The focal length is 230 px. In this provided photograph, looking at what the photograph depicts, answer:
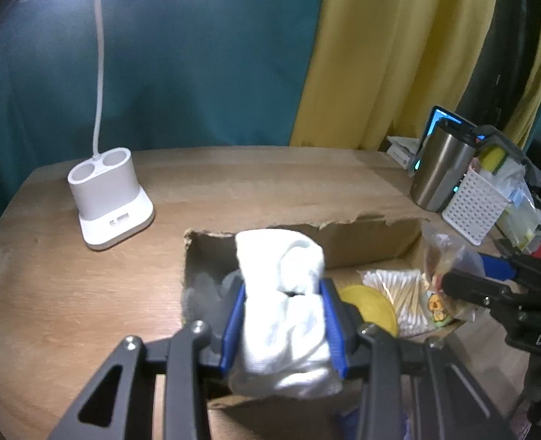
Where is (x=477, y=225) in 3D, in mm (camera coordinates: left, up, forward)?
(-363, -6, 287)

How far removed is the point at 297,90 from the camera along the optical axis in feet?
1.22

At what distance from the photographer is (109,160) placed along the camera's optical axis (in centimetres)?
24.0

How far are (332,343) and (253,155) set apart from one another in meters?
0.38

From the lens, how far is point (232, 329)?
79mm

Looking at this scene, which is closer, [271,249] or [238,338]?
[238,338]

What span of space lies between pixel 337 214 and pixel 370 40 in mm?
319

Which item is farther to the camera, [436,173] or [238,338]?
[436,173]

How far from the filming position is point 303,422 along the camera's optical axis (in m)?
0.13

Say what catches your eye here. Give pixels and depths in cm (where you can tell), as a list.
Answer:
- open cardboard box (370,243): 22.6 cm
- folded white cloth (283,308): 9.5 cm
- steel tumbler (441,168): 30.2 cm
- white perforated basket (475,206): 27.9 cm
- phone (433,119)

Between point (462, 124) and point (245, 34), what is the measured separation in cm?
39.1

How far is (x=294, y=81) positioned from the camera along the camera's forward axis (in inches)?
14.02

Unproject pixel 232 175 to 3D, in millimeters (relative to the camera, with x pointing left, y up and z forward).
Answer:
(60, 70, 361)

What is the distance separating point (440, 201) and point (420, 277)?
8.79 inches

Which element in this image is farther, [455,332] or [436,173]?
[436,173]

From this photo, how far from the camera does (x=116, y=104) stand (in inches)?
11.95

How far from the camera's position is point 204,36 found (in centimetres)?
26.2

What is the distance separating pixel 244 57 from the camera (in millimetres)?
306
